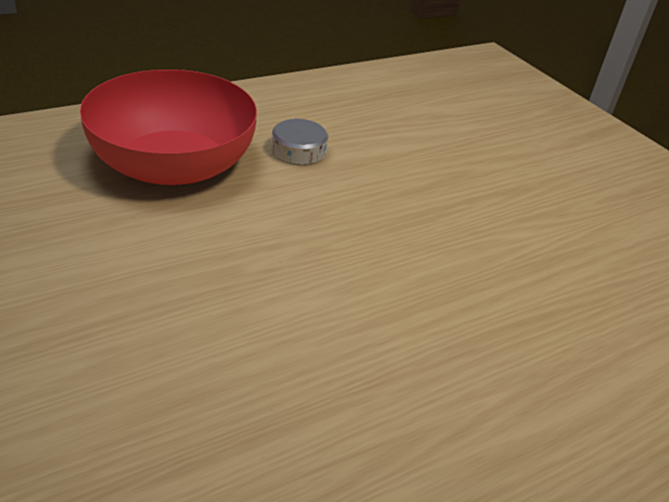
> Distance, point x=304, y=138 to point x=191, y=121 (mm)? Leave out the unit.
186
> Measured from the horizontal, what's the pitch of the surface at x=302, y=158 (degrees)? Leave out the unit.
90
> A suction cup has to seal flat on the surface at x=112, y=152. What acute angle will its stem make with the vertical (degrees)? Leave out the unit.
85
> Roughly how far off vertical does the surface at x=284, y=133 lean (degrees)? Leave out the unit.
90
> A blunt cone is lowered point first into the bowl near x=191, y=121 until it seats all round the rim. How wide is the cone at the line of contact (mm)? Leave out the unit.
235
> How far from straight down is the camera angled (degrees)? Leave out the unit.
51
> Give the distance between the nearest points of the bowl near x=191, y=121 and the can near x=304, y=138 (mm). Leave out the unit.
34
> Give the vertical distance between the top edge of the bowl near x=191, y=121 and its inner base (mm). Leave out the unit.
78
